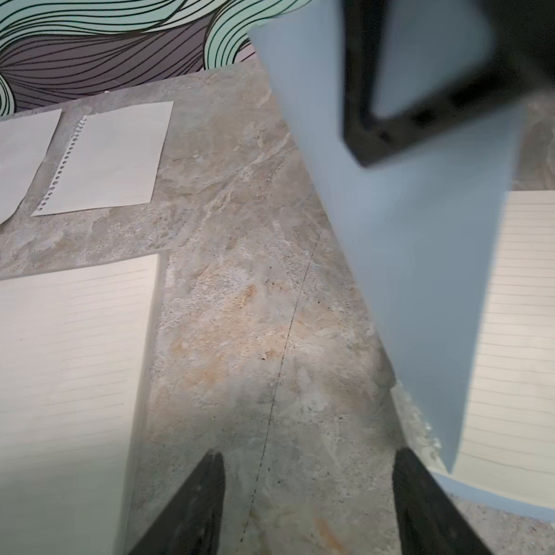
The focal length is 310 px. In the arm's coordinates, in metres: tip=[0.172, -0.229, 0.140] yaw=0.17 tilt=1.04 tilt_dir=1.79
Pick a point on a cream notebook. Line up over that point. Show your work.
Cream notebook: at (15, 480)
Going straight down, the gripper lands at: (327, 478)
Offset right in the image ≈ -0.230 m
Offset up in the image ≈ 0.000 m
Image right, in the arm's axes = (cos(yaw), sin(yaw)) = (cos(0.17), sin(0.17)) = (0.986, 0.169)
Image up, in the arm's axes = (-sin(yaw), cos(yaw)) = (-0.169, 0.986)
Move = offset right × image right + offset up × image up = -0.230 × (0.986, 0.169) + 0.000 × (-0.169, 0.986) = (-0.227, -0.039) m
Goal = tip + move = (0.172, -0.229) + (-0.227, -0.039) = (-0.055, -0.268) m
Length of the move = √((-0.227)² + (-0.039)²) = 0.230 m
Lined up before moving (within 0.02 m)? 0.230 ≥ 0.02, so no
